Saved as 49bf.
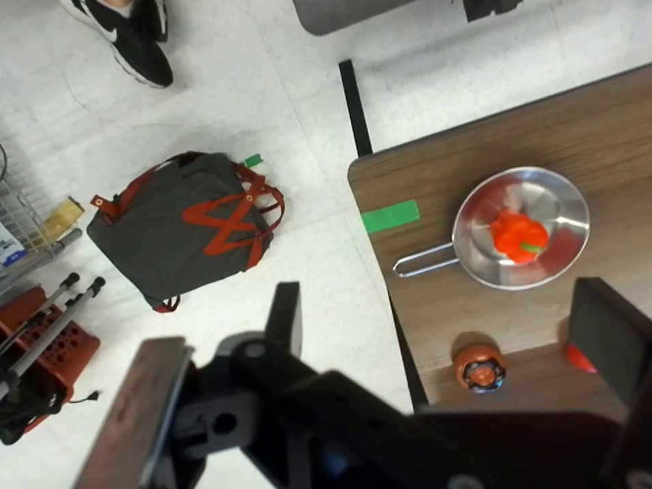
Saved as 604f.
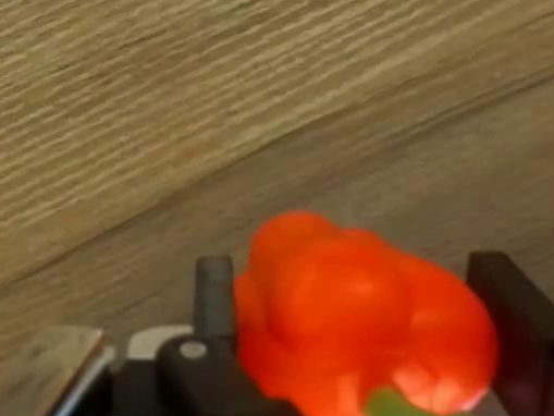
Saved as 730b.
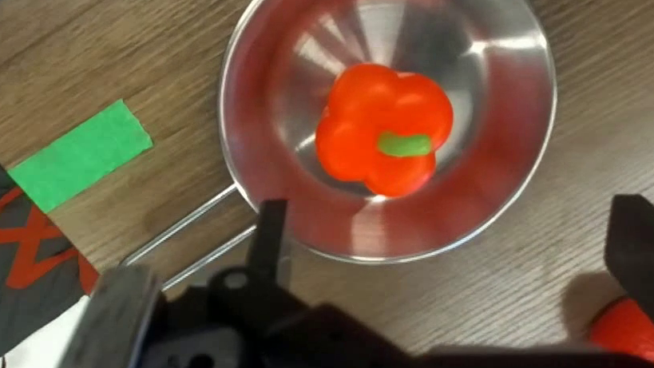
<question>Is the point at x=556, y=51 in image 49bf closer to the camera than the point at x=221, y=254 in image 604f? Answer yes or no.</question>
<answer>No.</answer>
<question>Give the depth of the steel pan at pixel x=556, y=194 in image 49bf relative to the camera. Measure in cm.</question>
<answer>Roughly 50.8 cm.</answer>
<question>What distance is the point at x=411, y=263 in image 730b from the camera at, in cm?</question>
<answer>Roughly 29.4 cm.</answer>
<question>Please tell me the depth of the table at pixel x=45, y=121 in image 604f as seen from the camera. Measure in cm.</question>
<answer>Roughly 26.6 cm.</answer>
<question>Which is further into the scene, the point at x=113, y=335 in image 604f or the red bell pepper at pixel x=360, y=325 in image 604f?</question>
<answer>The point at x=113, y=335 in image 604f.</answer>
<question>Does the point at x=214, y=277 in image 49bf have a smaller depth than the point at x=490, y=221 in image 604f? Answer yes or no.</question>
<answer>No.</answer>
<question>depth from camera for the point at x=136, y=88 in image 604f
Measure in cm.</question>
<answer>Roughly 27.0 cm.</answer>
